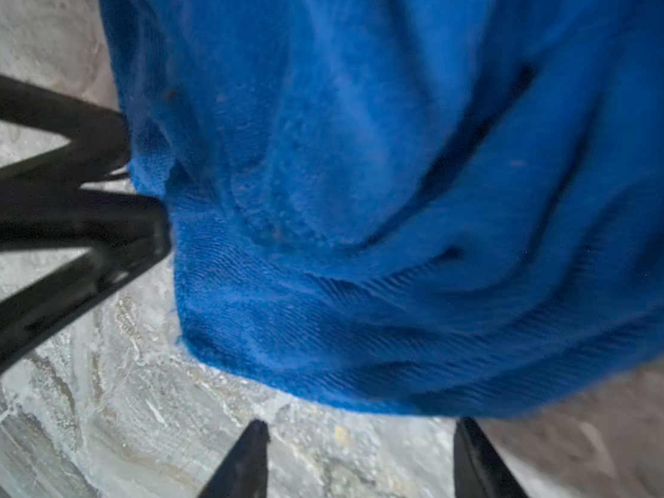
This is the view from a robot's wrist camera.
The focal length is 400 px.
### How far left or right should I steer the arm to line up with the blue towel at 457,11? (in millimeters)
14 millimeters right.

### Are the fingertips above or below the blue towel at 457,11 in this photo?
Below.

